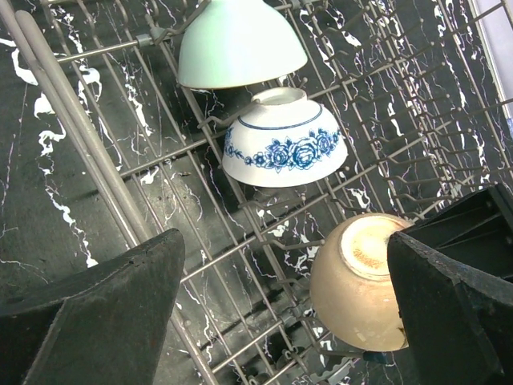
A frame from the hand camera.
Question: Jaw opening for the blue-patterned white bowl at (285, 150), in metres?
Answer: 0.099 m.

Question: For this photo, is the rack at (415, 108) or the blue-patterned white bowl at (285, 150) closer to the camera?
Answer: The blue-patterned white bowl.

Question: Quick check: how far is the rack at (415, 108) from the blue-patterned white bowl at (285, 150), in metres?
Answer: 0.345 m.

